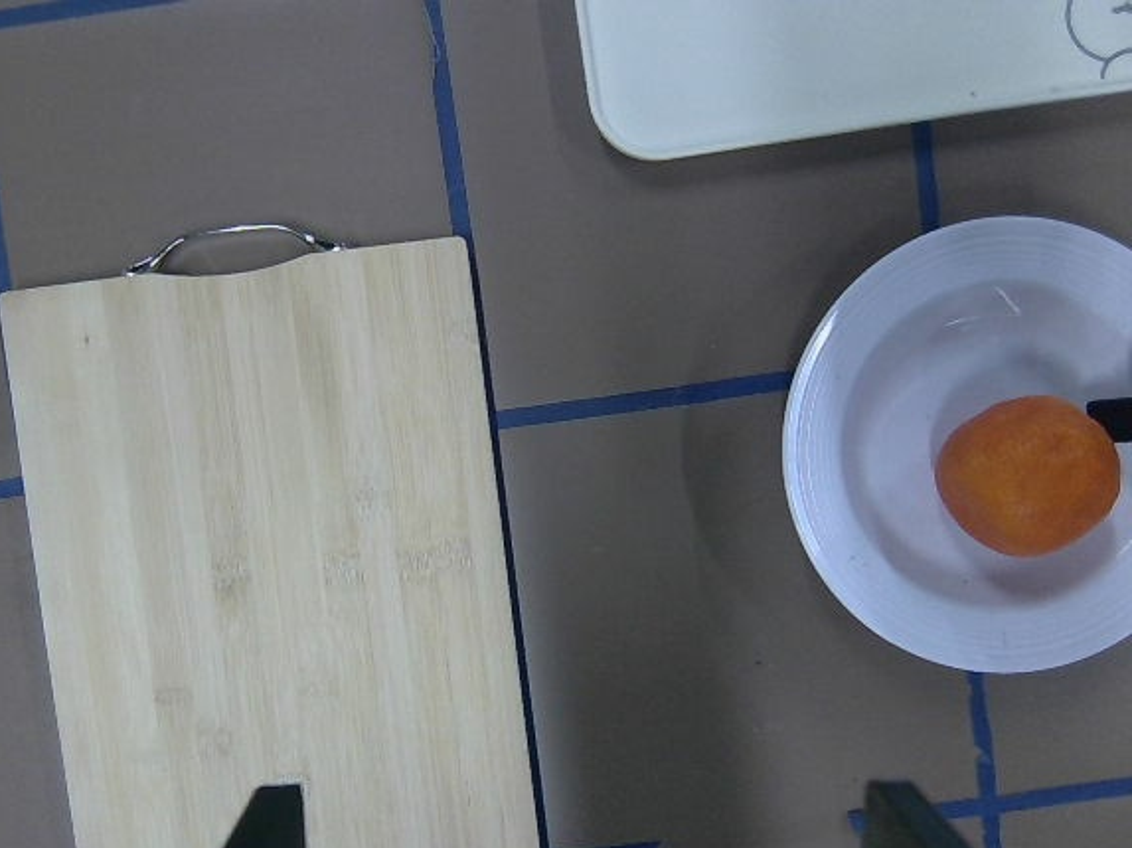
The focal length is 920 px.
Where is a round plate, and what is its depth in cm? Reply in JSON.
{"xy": [988, 311], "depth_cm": 46.3}
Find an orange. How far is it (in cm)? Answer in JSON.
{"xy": [1028, 469], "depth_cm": 41.9}
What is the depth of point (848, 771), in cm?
49.2
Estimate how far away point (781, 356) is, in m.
0.482
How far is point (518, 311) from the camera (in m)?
0.479
